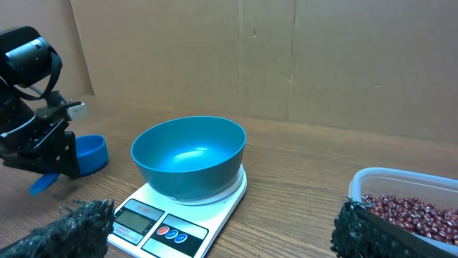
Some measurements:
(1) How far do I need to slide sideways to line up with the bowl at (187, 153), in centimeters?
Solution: 7.3 centimeters to the left
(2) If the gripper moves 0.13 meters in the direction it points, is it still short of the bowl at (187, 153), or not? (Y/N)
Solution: Y
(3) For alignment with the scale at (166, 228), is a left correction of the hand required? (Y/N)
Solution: Y
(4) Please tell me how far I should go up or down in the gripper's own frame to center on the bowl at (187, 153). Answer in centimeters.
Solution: 14.3 centimeters down
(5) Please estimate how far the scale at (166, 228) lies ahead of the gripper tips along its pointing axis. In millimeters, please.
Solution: 147 millimeters
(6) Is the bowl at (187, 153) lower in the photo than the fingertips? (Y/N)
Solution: N
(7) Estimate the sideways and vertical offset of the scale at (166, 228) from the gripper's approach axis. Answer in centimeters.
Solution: 8.0 centimeters to the left, then 17.2 centimeters down
